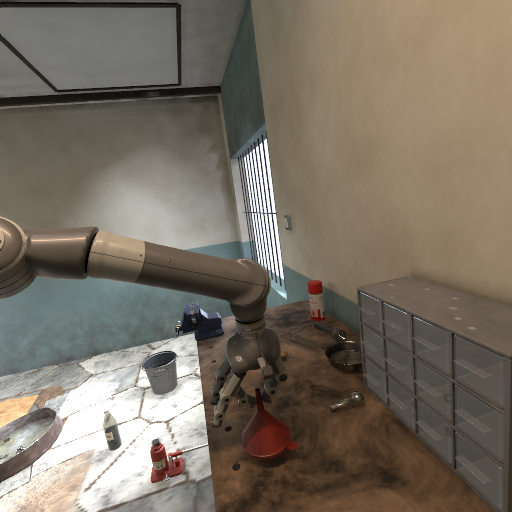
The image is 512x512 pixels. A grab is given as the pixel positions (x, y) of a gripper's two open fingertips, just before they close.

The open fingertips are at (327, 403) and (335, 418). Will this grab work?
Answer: No

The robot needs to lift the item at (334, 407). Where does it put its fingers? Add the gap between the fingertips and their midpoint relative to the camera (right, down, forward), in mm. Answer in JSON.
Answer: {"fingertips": [[338, 400], [348, 415]], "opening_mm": 61, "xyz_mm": [228, 396, 788]}

